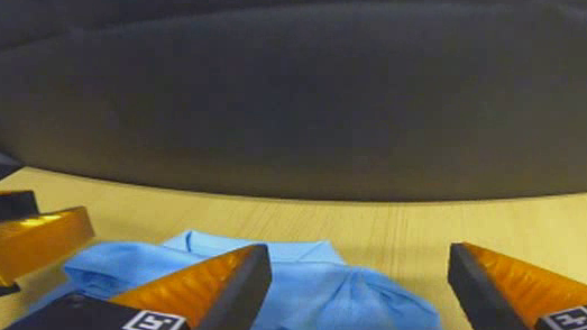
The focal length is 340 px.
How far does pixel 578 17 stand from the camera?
14.8cm

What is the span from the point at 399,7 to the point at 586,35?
147mm

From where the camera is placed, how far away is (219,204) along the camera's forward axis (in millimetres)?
410

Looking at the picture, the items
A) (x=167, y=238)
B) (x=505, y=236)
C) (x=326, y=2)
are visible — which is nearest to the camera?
(x=326, y=2)

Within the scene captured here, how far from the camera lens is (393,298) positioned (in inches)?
9.25

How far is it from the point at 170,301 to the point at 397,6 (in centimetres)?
22.0

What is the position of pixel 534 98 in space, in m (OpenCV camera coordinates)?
(0.184, -0.055, 0.208)

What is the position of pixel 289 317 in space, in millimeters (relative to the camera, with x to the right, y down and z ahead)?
(-9, 131, 232)

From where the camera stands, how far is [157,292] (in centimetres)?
10.7

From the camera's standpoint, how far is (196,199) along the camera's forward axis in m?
0.428

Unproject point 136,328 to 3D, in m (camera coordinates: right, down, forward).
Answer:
(-0.047, 0.054, 0.075)

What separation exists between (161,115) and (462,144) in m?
0.283

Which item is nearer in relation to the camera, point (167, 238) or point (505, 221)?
point (505, 221)

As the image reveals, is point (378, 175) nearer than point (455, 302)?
No

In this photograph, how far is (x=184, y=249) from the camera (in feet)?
1.079

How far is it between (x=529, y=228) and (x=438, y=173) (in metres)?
0.116

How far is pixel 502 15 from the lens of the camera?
0.171 m

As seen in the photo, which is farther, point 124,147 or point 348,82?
point 124,147

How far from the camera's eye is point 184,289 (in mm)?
112

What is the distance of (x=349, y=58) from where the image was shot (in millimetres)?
229

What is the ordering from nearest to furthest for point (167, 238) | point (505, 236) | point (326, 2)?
point (326, 2)
point (505, 236)
point (167, 238)

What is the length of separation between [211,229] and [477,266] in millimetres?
309

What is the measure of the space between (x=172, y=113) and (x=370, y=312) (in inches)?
10.32
